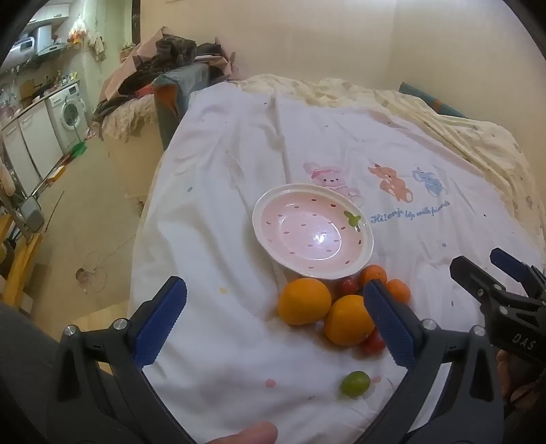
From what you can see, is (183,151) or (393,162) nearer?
(183,151)

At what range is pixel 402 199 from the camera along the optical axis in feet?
1.36

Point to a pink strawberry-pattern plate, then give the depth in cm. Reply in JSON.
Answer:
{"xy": [312, 232], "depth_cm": 34.2}

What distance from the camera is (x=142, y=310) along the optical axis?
0.07 meters

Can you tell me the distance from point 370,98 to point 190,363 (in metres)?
1.39

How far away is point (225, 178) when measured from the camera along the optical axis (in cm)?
38.9

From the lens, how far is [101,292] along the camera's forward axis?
653 millimetres

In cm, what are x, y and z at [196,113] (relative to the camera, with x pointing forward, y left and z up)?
(46.0, 19.9, 26.8)

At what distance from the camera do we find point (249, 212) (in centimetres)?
34.0

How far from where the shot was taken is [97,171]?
1216 mm

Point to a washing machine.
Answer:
(70, 112)

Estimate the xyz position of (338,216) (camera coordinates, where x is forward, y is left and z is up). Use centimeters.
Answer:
(37.0, -11.5, 0.5)

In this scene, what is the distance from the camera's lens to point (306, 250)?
1.031 ft

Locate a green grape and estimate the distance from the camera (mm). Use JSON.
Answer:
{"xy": [354, 383], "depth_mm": 157}

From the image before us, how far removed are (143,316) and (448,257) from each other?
466 millimetres

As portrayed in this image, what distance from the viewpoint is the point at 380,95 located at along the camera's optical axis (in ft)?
3.37

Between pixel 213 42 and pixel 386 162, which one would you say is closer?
pixel 386 162

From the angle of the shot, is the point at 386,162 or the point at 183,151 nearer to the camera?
the point at 183,151

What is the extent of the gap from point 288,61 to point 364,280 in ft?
5.28

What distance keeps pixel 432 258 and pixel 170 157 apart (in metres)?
0.57
